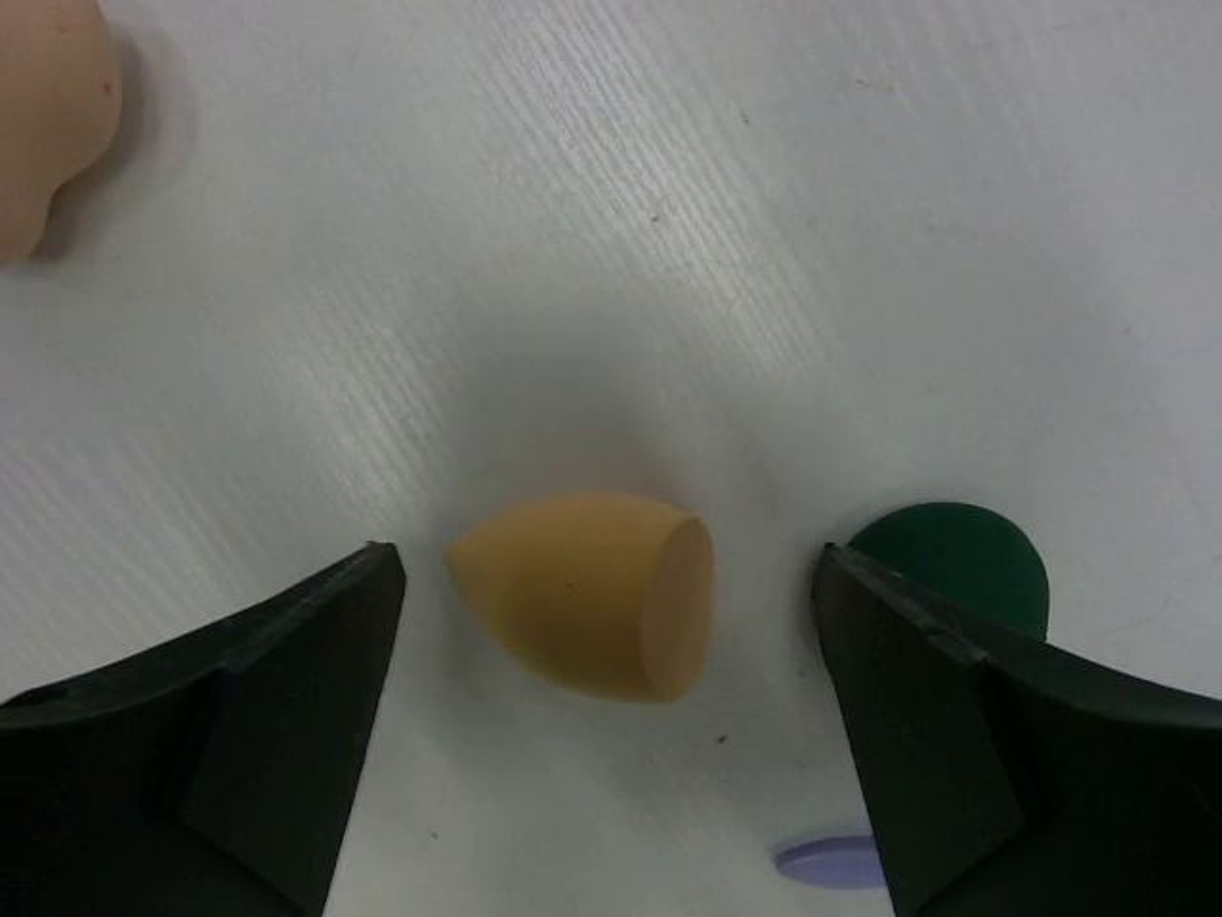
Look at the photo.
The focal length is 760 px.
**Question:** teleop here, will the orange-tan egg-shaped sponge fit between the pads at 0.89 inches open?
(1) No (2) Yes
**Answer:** 1

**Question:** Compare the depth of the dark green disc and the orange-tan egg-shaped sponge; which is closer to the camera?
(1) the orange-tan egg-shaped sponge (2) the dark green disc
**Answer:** 1

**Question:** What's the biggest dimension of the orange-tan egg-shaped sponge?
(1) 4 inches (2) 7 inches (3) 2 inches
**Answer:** 3

